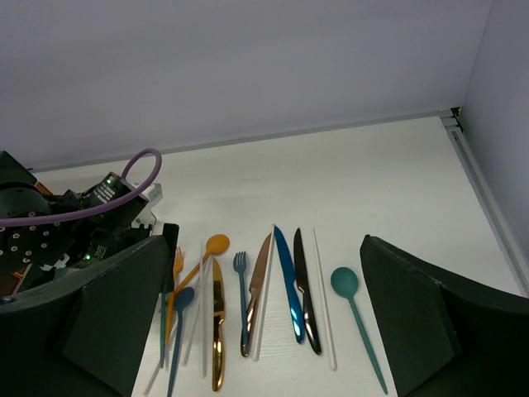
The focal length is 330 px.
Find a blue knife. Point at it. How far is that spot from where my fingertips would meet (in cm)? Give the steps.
Where the fingertips would meet: at (261, 243), depth ~ 14.9 cm
Blue knife: at (287, 265), depth ~ 55.2 cm
Forward = object depth - fingertip depth = 55.2 - 14.9 = 40.3 cm
Right of the fingertips ~ 4.3 cm
Down from the fingertips ~ 9.4 cm
Straight-line distance = sqrt(forward**2 + right**2 + down**2) = sqrt(40.3**2 + 4.3**2 + 9.4**2) = 41.6 cm
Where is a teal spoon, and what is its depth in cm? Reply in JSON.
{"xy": [344, 280], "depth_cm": 50.2}
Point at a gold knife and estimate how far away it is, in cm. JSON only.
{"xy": [217, 275], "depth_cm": 57.1}
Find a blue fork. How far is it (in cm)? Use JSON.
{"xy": [240, 260], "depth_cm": 57.0}
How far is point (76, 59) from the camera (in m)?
0.67
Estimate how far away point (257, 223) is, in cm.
62.4
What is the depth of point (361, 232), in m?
0.56
